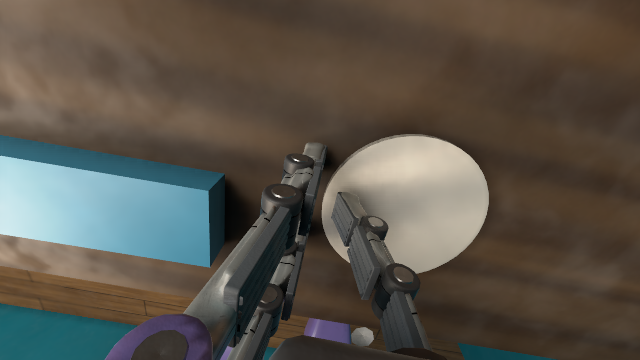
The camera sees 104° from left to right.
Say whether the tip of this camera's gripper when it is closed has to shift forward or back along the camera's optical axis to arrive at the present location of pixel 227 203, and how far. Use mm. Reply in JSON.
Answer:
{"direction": "forward", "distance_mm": 27}

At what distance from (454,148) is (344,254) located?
4.05 inches

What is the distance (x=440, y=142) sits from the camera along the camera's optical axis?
14.8cm

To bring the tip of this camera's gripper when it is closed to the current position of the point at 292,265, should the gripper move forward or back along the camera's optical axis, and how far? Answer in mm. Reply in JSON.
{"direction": "back", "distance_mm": 19}

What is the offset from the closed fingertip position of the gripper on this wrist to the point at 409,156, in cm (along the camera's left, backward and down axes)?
(-4.6, 0.0, -3.7)

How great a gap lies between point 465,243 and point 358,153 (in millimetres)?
102

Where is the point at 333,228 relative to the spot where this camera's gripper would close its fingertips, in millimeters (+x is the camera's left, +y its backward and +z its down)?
(-2, -24, 12)

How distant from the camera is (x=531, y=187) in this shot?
164 millimetres

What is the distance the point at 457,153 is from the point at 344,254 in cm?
10.2

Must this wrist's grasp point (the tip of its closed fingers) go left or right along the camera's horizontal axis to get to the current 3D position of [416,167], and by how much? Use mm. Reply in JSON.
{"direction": "right", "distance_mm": 51}

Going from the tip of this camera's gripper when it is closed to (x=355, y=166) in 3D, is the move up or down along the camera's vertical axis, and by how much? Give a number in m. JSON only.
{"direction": "up", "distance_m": 0.031}

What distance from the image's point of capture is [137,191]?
14.9 centimetres

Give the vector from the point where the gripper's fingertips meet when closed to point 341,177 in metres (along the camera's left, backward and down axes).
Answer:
(-0.006, -0.008, -0.024)

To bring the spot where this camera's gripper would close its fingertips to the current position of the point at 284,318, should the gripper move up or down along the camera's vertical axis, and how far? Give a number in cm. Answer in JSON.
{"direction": "down", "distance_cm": 4.7}

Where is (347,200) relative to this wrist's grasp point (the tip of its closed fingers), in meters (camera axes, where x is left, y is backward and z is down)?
(-0.009, 0.000, -0.010)

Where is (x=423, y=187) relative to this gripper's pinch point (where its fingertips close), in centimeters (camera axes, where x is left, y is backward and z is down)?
(-5.8, -0.8, -1.8)

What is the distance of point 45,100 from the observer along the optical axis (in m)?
0.153

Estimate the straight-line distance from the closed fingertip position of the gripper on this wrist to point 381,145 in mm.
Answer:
52

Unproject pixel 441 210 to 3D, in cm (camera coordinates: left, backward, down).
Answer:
(-8.1, -16.7, 2.0)

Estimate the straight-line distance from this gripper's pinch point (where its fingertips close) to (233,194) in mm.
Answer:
73
